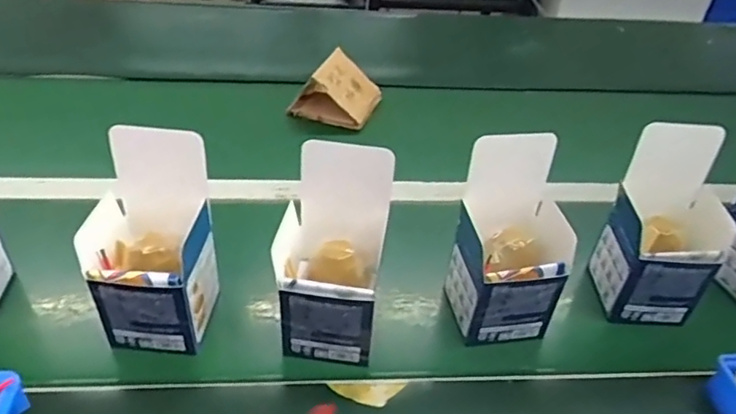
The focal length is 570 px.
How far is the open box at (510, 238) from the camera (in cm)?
53.3
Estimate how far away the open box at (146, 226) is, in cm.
50.3
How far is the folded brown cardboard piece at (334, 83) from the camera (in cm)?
85.2
